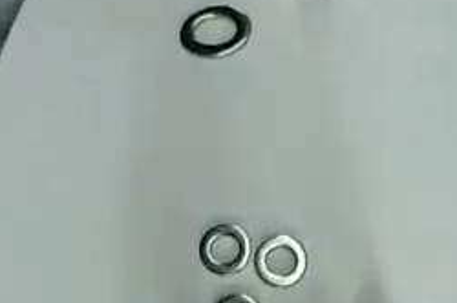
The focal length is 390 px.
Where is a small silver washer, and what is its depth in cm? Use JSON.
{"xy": [280, 280], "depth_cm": 13.7}
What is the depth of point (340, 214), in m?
0.144
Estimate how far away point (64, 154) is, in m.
0.164
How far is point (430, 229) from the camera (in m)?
0.138
